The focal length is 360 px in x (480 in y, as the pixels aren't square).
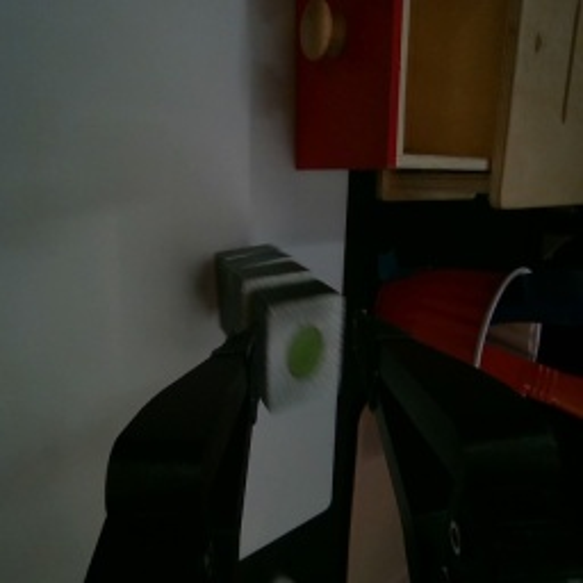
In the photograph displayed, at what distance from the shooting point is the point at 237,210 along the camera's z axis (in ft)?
0.78

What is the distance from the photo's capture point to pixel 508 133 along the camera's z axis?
220 millimetres

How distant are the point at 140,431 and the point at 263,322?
97 millimetres

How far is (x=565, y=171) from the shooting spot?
0.27 m

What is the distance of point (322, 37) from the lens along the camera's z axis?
7.65 inches

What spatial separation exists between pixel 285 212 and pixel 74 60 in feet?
0.46

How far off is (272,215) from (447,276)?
0.15m

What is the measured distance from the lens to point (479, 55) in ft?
0.77

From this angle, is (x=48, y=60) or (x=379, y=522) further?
(x=379, y=522)

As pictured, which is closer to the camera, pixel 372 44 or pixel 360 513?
pixel 372 44

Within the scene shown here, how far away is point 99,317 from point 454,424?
192 mm

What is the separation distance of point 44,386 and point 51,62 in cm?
12.4

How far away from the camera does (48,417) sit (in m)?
0.19

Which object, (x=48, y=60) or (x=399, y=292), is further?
(x=399, y=292)

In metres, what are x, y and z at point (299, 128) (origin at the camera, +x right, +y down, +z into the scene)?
(0.004, -0.085, 0.246)

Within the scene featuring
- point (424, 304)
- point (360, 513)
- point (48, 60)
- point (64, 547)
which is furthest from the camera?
point (360, 513)

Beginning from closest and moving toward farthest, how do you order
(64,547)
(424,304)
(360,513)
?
(64,547)
(424,304)
(360,513)

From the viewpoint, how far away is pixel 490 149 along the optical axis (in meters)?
0.23

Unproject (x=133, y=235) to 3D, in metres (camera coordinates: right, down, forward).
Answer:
(-0.093, -0.024, 0.204)

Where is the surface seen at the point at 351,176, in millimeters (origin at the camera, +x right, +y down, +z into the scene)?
(46, -69, 283)

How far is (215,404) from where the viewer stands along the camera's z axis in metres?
0.09

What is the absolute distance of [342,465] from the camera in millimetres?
339

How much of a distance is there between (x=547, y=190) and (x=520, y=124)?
5.4cm
